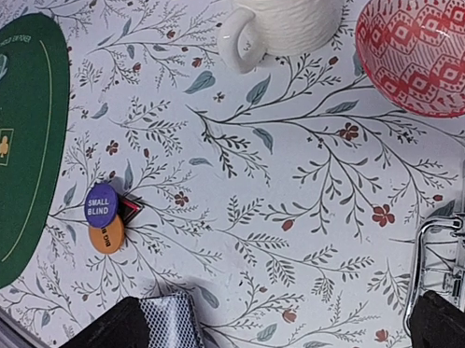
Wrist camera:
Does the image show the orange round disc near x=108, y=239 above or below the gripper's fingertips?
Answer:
above
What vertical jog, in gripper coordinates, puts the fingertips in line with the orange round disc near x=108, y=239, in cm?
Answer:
down 10.8
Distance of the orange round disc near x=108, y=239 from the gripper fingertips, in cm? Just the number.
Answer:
25.2
